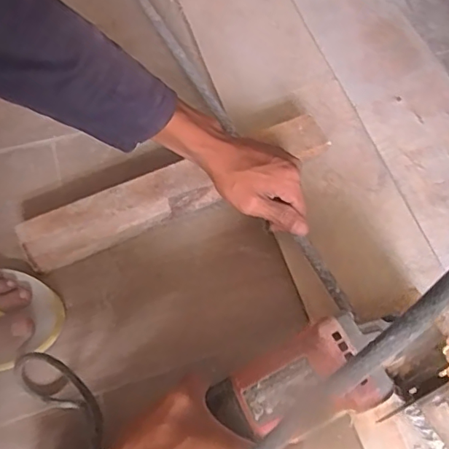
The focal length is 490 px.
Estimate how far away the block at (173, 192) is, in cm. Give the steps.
Endpoints: (25, 252), (324, 136)
True size ~ 34.0 cm
Apparent size = sqrt((324 - 25)**2 + (252 - 136)**2) = 321 px
Depth = focal length * true size / apparent size = 490 * 34.0 / 321 = 51.9 cm
